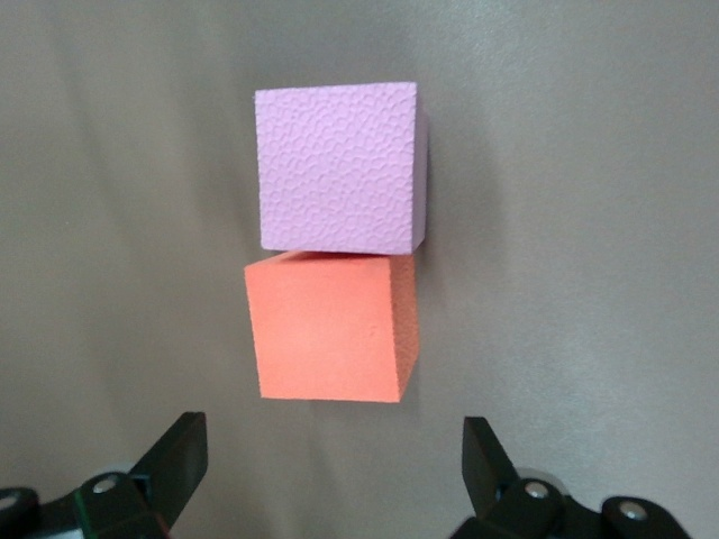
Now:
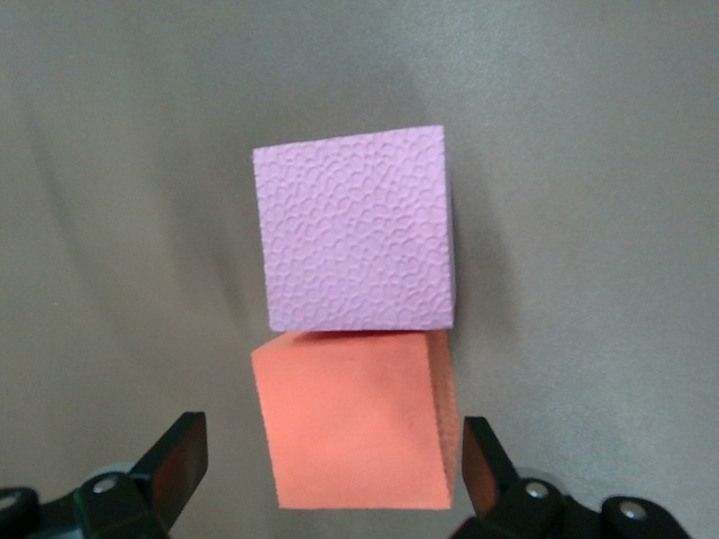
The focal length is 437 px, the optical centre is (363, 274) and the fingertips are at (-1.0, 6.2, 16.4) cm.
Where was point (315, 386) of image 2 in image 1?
[296, 298]
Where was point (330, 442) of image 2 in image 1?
[305, 345]
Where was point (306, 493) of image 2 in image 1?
[283, 386]
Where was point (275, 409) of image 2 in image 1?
[261, 315]
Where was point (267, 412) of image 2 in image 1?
[255, 318]
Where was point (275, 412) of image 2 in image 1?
[261, 318]
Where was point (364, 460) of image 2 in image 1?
[332, 361]
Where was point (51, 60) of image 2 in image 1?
out of view
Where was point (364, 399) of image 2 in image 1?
[335, 310]
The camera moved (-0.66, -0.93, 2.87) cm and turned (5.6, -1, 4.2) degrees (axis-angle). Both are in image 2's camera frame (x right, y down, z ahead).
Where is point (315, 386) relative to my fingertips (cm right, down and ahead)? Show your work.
Same point in image 1: (296, 298)
Lens distortion: small
Without the rotation = (296, 298) rotated by (-5.6, 1, -4.2) degrees = (307, 346)
Shift in y = 346 - 386 = -40 px
Pixels from centre = 346 - 274 = 72 px
Depth = (focal length · move down - pixels from centre · move ahead) / shift = (437 · (-0.93) - 72 · 2.87) / (-40) = (-406.41 - 206.64) / (-40) = -613.05 / (-40) = 15.3 cm
Right of the camera = (x - centre x) · depth / focal length = (315 - 363) · 15.3 / 437 = -1.7 cm
Down from the camera = (y - centre y) · depth / focal length = (386 - 274) · 15.3 / 437 = 3.9 cm
From the fingertips = (right, down, depth) - fingertips = (-1.7, 3.9, 15.3) - (-1.0, 6.2, 16.4) = (-0.7, -2.3, -1.1) cm
Would the fingertips close on that exact spot? no
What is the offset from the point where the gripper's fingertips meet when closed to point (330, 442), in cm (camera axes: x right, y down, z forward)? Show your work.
Same point in image 1: (305, 345)
Lens distortion: small
Without the rotation = (305, 345) rotated by (-5.6, 1, -4.2) degrees = (319, 393)
Shift in y = 393 - 442 = -49 px
Pixels from centre = 393 - 274 = 119 px
Depth = (focal length · move down - pixels from centre · move ahead) / shift = (437 · (-0.93) - 119 · 2.87) / (-49) = (-406.41 - 341.53) / (-49) = -747.94 / (-49) = 15.3 cm
Right of the camera = (x - centre x) · depth / focal length = (330 - 363) · 15.3 / 437 = -1.2 cm
Down from the camera = (y - centre y) · depth / focal length = (442 - 274) · 15.3 / 437 = 5.9 cm
From the fingertips = (right, down, depth) - fingertips = (-1.2, 5.9, 15.3) - (-1.0, 6.2, 16.4) = (-0.2, -0.3, -1.1) cm
Would the fingertips close on that exact spot? yes
